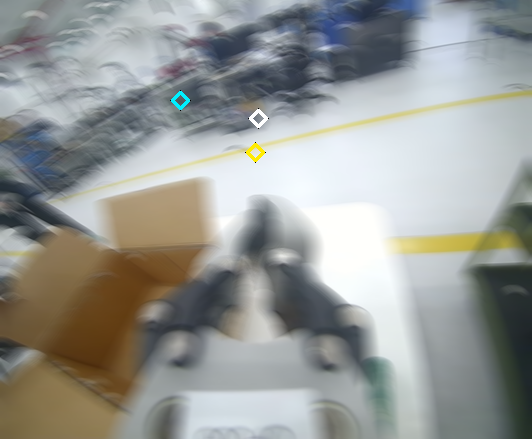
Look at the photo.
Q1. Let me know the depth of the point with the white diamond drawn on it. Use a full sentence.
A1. In this image, the depth of the point with the white diamond drawn on it is roughly 9.7 ft.

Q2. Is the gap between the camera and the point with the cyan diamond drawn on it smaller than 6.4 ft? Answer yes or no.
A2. no

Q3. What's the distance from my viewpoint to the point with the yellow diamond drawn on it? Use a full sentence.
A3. From where the picture was taken, the point with the yellow diamond drawn on it is about 7.7 ft away.

